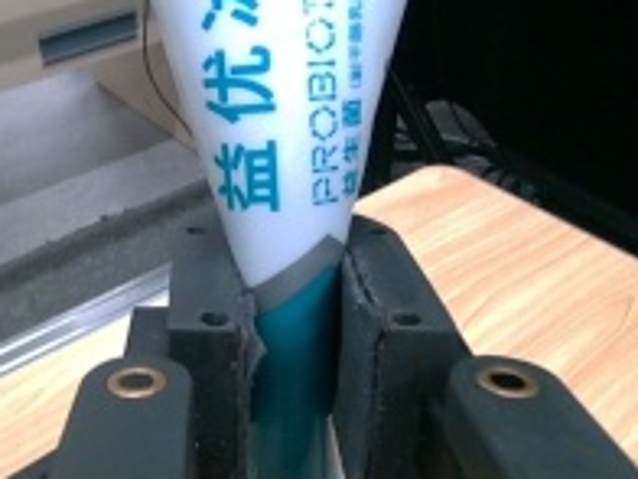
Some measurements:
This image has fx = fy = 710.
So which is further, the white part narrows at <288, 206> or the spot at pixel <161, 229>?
The spot at pixel <161, 229>
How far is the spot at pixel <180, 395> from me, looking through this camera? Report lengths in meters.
About 0.067m
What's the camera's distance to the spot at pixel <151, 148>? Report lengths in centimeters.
About 176.7cm
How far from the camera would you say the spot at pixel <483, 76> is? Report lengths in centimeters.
About 152.5cm
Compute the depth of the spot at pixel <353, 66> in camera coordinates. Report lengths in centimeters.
About 8.2cm
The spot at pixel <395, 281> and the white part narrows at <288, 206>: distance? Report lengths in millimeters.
About 16mm
